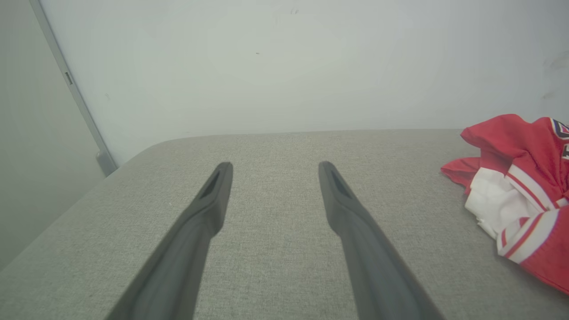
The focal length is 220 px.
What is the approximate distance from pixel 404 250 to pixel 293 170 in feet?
0.616

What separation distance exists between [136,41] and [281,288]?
74.2 centimetres

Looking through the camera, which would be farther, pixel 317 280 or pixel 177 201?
pixel 177 201

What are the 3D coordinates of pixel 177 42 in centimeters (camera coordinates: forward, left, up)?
(60.3, 30.2, 31.7)

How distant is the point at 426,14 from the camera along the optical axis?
0.528m

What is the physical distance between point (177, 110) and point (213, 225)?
2.368 ft

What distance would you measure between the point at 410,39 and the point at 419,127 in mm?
265

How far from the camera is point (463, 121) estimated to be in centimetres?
65.1

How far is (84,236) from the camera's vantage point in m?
0.270

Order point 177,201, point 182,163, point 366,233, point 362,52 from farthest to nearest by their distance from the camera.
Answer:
point 362,52 → point 182,163 → point 177,201 → point 366,233

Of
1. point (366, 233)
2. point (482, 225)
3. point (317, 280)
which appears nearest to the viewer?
point (366, 233)

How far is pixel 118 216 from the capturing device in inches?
11.61

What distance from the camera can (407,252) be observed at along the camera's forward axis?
0.215m

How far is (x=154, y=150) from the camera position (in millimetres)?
500

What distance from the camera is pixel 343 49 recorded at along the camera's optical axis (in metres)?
0.582

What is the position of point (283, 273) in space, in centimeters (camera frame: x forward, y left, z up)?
(20.9, 0.0, -11.7)

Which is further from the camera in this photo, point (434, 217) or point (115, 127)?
point (115, 127)

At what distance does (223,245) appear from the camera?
23.9cm

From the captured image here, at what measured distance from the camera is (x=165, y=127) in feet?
2.432

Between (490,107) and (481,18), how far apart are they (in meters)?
0.263

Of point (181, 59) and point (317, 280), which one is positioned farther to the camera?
point (181, 59)

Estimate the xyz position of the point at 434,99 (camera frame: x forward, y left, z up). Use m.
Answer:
(0.628, -0.448, 0.159)

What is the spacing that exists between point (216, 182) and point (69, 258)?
297mm
